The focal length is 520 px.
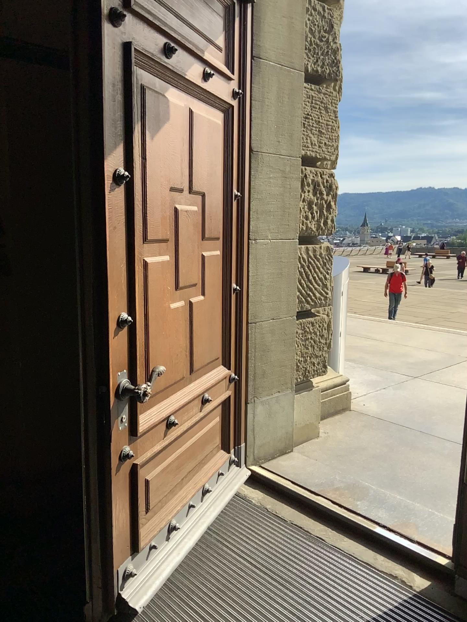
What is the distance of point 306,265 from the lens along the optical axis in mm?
3504

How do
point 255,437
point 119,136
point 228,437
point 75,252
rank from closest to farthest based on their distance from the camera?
1. point 119,136
2. point 75,252
3. point 228,437
4. point 255,437

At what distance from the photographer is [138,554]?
2119mm

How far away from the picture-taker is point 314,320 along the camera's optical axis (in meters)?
3.65

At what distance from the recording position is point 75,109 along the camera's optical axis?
8.77ft

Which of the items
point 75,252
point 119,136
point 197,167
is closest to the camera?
point 119,136

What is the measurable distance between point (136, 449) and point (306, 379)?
1.90 m

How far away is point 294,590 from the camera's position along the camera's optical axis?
7.38 feet

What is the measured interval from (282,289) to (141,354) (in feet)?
4.88

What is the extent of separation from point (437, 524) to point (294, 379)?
130 cm

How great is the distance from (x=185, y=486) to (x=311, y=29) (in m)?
2.82

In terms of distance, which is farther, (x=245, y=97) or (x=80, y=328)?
(x=245, y=97)

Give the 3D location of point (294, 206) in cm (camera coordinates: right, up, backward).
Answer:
(39, 62, -331)

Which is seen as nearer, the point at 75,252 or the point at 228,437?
the point at 75,252

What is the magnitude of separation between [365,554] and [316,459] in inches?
37.9

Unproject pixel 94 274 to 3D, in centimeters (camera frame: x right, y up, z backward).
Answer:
(-48, 10, -180)

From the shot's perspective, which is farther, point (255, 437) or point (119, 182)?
point (255, 437)

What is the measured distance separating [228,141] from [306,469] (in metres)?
2.05

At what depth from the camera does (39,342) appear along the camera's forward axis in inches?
107

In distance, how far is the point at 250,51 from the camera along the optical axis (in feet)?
9.47

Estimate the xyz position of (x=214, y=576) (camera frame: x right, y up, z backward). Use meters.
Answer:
(-0.08, -1.22, -2.33)

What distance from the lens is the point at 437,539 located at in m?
2.47

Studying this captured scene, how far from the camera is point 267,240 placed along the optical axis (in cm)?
319
